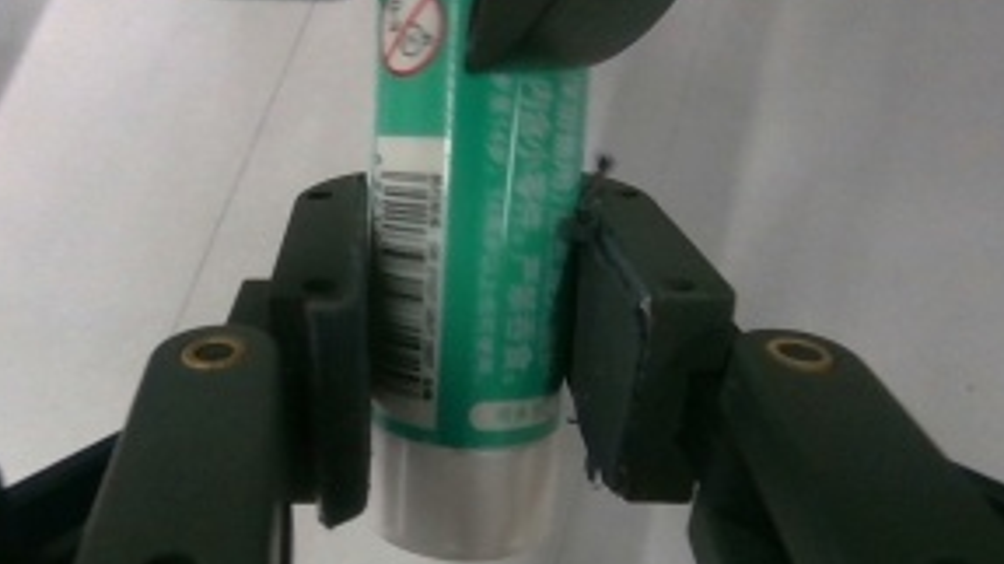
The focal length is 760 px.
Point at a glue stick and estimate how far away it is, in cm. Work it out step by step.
Position in the image: (477, 162)
Opposite edges: (374, 222), (559, 229)
Span in the image = √((559 - 374)² + (229 - 222)²) = 185 px
True span ≈ 2.0 cm
Distance = focal length · true span / span in the image = 760 · 2.0 / 185 = 8.2 cm
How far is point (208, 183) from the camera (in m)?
0.178
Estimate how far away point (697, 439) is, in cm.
7.8
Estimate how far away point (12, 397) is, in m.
0.173
